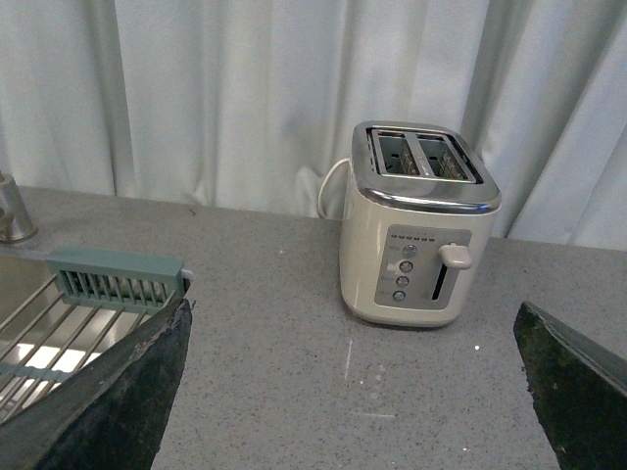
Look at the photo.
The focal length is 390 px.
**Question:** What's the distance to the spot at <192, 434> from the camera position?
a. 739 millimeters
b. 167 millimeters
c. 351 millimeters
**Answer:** c

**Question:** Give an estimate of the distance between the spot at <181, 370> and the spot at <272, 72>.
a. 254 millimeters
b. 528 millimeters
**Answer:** b

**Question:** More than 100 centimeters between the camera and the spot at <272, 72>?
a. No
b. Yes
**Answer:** a

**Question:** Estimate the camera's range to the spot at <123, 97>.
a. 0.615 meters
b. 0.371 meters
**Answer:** a

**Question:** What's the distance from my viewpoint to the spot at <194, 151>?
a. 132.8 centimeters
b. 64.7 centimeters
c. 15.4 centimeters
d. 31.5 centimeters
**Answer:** b

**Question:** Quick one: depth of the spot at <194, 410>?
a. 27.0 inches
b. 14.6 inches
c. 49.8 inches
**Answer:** b

